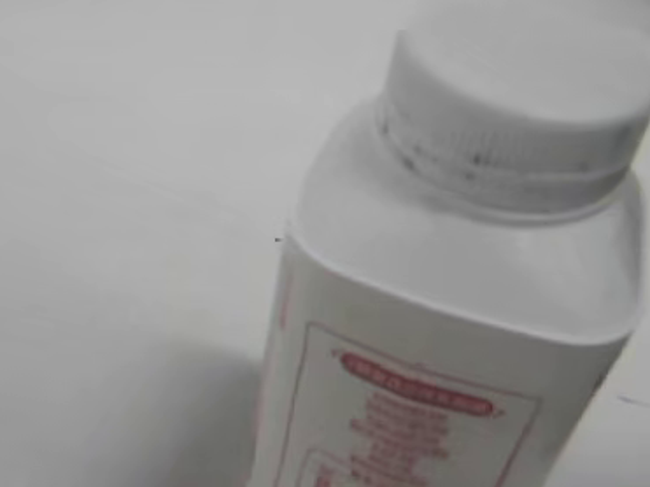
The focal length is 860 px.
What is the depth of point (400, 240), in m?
0.124
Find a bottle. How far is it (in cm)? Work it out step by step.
Location: (456, 310)
Edges: (289, 229), (605, 373)
Apparent size = sqrt((605 - 289)**2 + (373 - 229)**2) = 347 px
Real size ~ 5.0 cm
Depth = focal length * real size / apparent size = 860 * 5.0 / 347 = 12.4 cm
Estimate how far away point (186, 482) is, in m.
0.195
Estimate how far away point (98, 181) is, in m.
0.261
